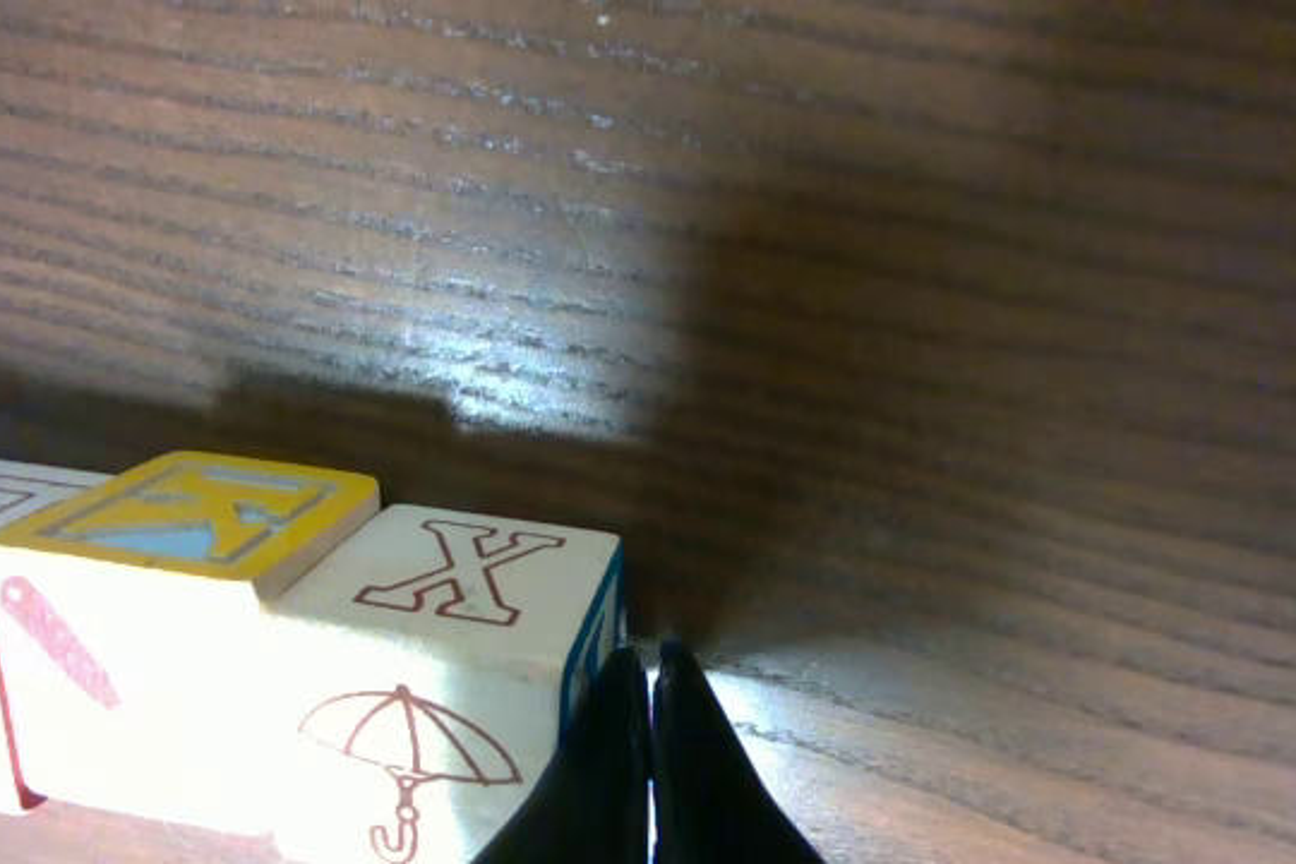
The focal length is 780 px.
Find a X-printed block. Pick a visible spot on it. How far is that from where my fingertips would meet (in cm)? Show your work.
Where the fingertips would meet: at (634, 715), depth ≈ 9.5 cm
X-printed block: at (442, 639), depth ≈ 7.5 cm
Ahead = object depth - fingertip depth = 7.5 - 9.5 = -2.0 cm
Right of the fingertips ≈ -1.8 cm
Down from the fingertips ≈ -1.5 cm
Total distance = √(ahead² + right² + down²) = √((-2.0)² + (-1.8)² + (-1.5)²) = 3.1 cm
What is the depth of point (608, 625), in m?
0.09
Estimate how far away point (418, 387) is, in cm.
9.5
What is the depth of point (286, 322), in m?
0.10
